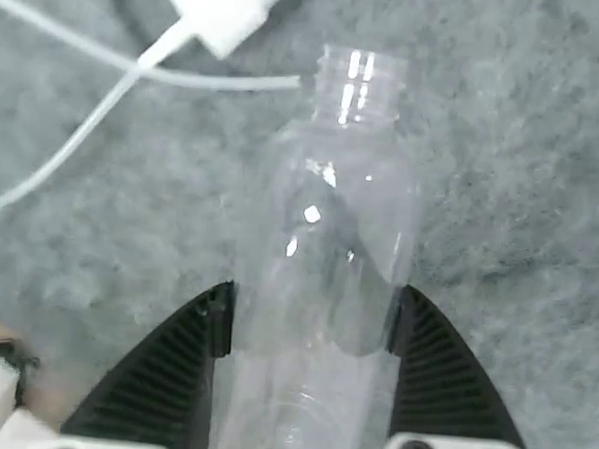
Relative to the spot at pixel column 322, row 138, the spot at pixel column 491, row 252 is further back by 0.031 m.
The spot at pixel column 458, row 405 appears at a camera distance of 0.091 m.
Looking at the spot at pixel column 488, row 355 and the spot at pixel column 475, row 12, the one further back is the spot at pixel column 488, row 355.
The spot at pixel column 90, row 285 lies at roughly 0.166 m from the camera.
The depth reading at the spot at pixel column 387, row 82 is 0.142 m.
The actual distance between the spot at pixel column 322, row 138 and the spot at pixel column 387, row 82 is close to 0.027 m.
